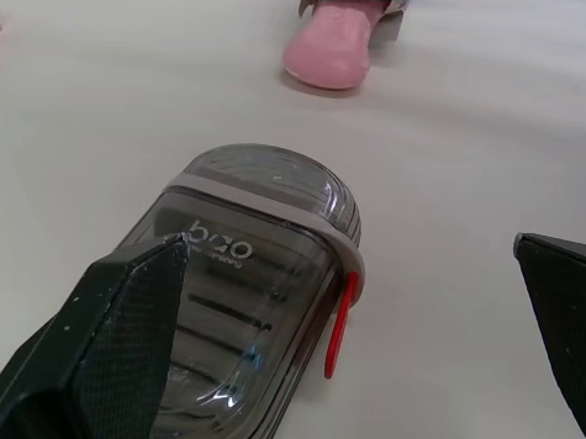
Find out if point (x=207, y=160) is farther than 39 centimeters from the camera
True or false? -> False
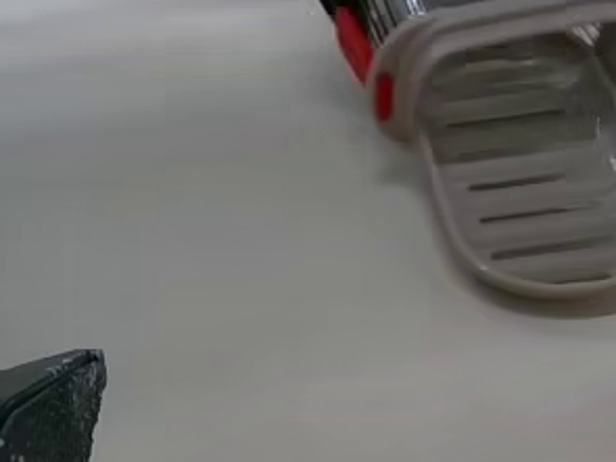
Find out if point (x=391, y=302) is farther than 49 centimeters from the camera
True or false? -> False
